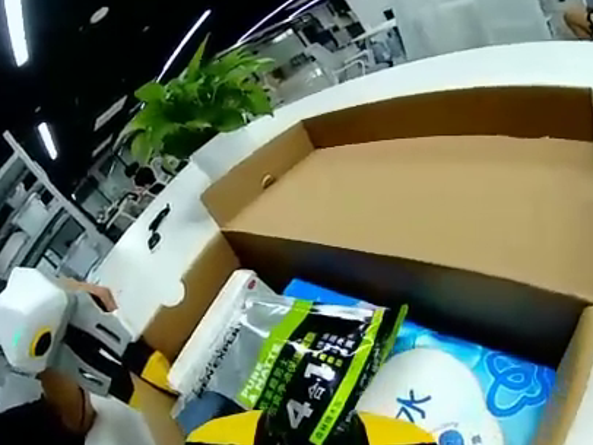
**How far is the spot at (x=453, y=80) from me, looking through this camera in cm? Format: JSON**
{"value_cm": 51.1}

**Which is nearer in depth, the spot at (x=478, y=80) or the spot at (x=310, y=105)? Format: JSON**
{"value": "spot at (x=478, y=80)"}

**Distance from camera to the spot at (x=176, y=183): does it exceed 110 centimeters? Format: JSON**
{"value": true}

